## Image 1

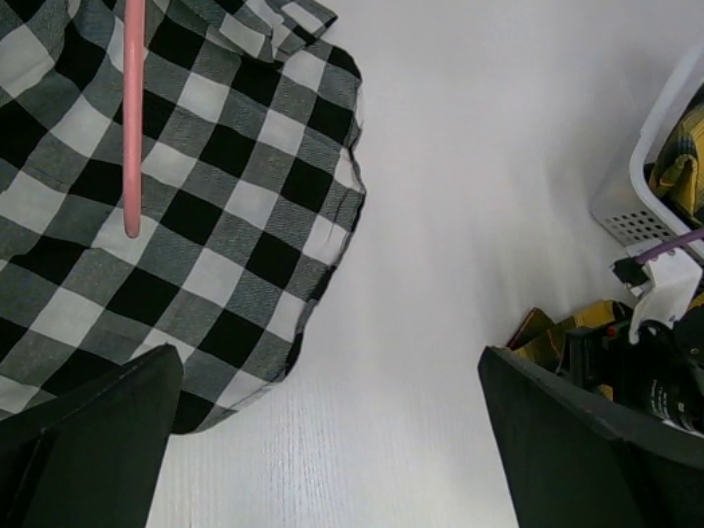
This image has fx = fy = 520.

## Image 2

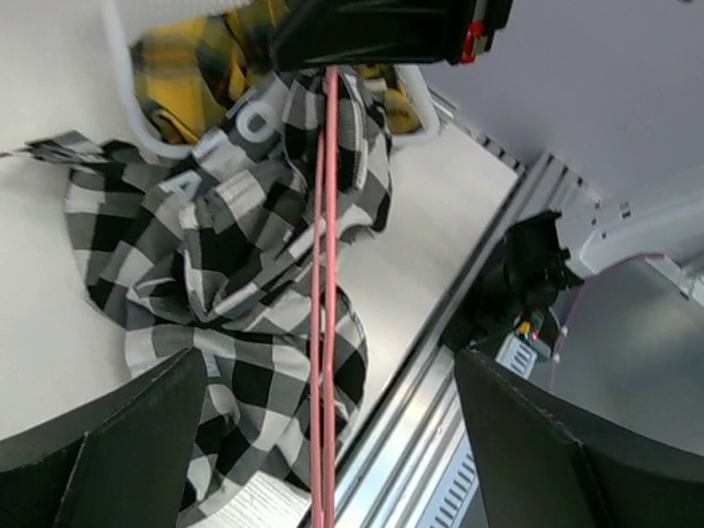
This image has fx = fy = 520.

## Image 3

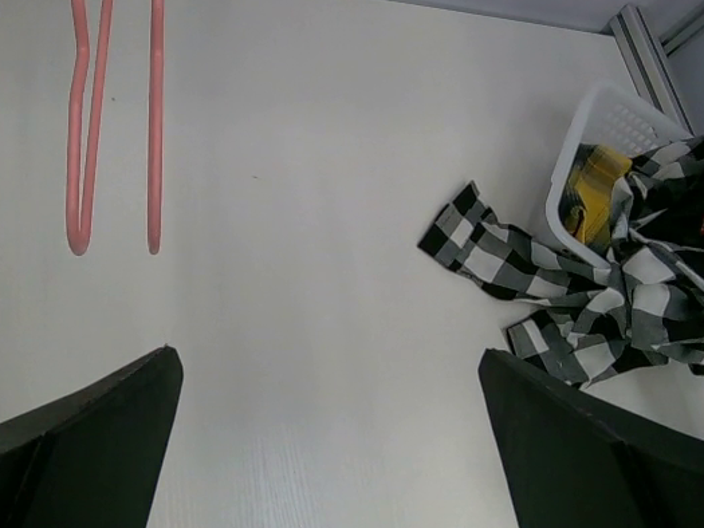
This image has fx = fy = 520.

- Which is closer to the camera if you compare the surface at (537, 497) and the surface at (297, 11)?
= surface at (537, 497)
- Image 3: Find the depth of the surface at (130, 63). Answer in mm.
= 551
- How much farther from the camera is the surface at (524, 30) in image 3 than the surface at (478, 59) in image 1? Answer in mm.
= 202
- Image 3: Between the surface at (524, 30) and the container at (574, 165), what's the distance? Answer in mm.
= 328
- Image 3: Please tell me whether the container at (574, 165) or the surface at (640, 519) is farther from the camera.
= container at (574, 165)
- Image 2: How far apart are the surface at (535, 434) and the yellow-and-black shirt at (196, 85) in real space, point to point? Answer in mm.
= 522
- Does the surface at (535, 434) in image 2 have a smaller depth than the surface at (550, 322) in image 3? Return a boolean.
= true
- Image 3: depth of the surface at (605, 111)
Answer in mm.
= 662
